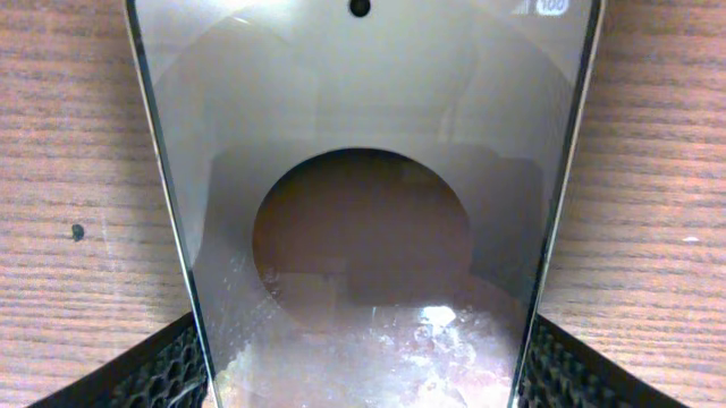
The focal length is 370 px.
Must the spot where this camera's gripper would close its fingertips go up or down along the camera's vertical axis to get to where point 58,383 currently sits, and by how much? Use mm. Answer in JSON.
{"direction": "down", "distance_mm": 17}

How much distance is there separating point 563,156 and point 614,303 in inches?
1.73

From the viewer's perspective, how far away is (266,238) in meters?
0.080

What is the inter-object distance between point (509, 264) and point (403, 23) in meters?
0.055

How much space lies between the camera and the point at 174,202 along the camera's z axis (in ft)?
0.256

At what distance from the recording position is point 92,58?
0.071 m

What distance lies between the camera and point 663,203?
0.268 ft

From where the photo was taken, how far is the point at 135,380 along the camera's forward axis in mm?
68

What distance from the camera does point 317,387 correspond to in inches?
3.70

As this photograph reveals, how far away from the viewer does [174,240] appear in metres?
0.086

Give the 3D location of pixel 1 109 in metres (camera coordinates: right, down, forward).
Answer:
(-0.074, -0.019, 0.075)

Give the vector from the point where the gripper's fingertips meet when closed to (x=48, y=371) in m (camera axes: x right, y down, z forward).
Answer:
(-0.088, 0.013, 0.007)

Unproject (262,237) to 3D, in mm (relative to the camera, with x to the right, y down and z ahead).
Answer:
(-22, 7, 80)

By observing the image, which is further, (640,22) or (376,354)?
(376,354)

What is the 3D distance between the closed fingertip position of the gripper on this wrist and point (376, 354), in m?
0.007

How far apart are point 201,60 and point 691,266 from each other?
0.118 m

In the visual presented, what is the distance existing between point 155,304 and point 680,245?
0.128m

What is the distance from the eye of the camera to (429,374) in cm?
9.2

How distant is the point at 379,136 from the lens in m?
0.072

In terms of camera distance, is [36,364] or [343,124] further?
[36,364]

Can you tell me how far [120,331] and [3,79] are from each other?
63 millimetres

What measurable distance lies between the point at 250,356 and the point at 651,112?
0.105m

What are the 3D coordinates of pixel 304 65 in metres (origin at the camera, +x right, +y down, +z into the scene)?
(-0.011, -0.025, 0.067)

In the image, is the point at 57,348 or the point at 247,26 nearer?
the point at 247,26

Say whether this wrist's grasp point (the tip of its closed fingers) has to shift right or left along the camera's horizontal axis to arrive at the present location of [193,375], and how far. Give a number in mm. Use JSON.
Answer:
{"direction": "left", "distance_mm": 41}
